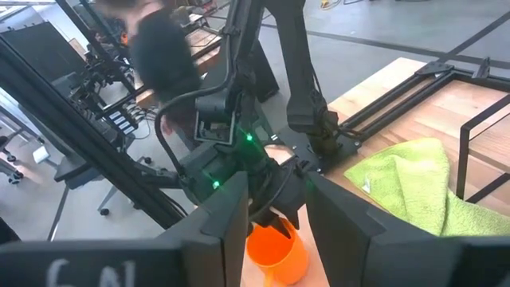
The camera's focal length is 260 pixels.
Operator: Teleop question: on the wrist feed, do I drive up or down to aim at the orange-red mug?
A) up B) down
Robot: B
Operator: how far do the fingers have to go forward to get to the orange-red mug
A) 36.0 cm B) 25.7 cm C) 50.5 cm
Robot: B
